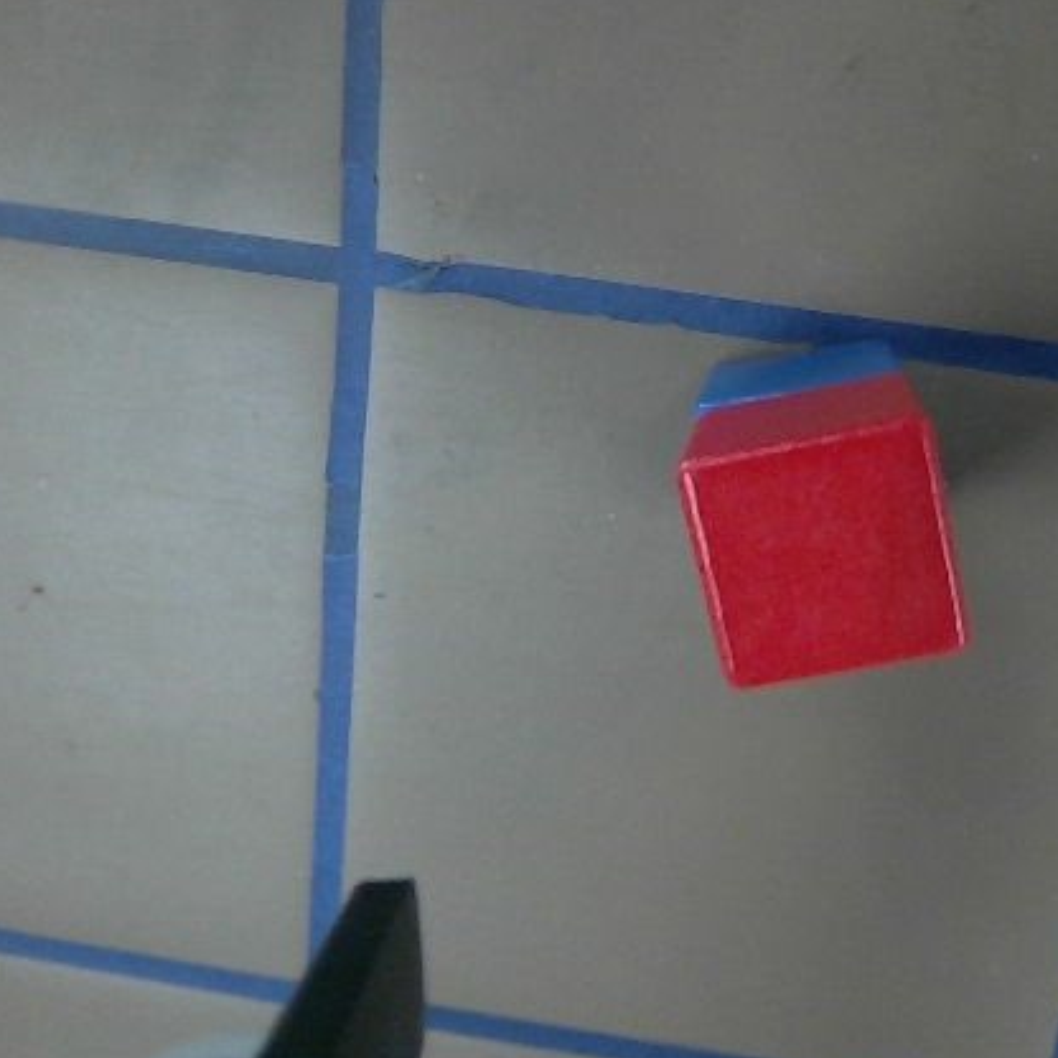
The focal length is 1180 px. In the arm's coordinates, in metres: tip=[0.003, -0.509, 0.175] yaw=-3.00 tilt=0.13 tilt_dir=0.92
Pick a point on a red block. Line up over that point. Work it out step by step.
Red block: pixel (812, 492)
Spot straight below the gripper: (779, 684)
Offset right in the image: about 0.007 m
Offset up in the image: about 0.039 m
Image right, in the arm's axes = (cos(yaw), sin(yaw)) = (cos(-3.00), sin(-3.00)) = (-0.990, -0.141)
Image up, in the arm's axes = (-sin(yaw), cos(yaw)) = (0.141, -0.990)
Move = offset right * image right + offset up * image up = 0.007 * (-0.990, -0.141) + 0.039 * (0.141, -0.990) = (-0.001, -0.040) m
Target = tip + move = (0.003, -0.509) + (-0.001, -0.040) = (0.002, -0.549) m
Distance to move = sqrt((-0.001)^2 + (-0.040)^2) = 0.040 m
Lined up before moving (within 0.02 m)? 0.040 >= 0.02, so no
